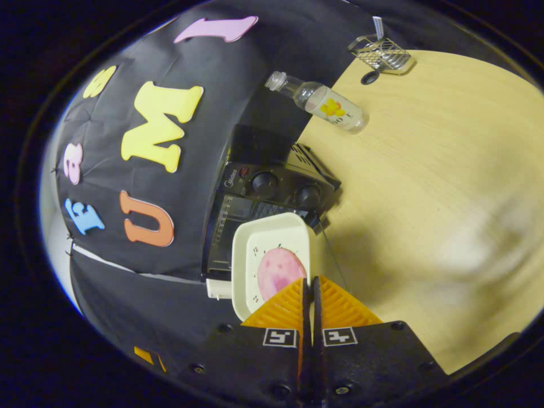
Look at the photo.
Let me know how far beyond point (340, 309) point (366, 157) sits along the viewing direction. 18.6cm, approximately.
camera to point (427, 215) distance pls 15.5cm.
From the camera, how far is point (387, 331)? Roughly 4.7cm.
